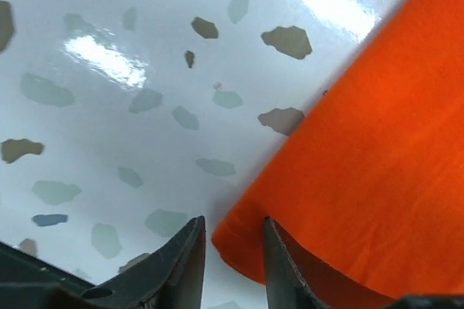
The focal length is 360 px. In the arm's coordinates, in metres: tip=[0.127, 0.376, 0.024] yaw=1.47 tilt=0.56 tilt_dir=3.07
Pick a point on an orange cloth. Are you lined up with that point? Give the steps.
Orange cloth: pixel (398, 180)
Spot straight below the gripper: (233, 216)
Gap right in the picture ~ 0.069 m
Gap up in the picture ~ 0.018 m
Picture right, in the arm's axes = (cos(yaw), sin(yaw)) = (cos(1.47), sin(1.47)) = (0.101, 0.995)
Picture up, in the arm's axes = (-sin(yaw), cos(yaw)) = (-0.995, 0.101)
Move = gap right * picture right + gap up * picture up = 0.069 * (0.101, 0.995) + 0.018 * (-0.995, 0.101) = (-0.011, 0.070) m
Goal = tip + move = (0.127, 0.376) + (-0.011, 0.070) = (0.116, 0.446) m
Distance to move = sqrt((-0.011)**2 + 0.070**2) = 0.071 m
Lined up (within 0.02 m)? 0.071 >= 0.02, so no
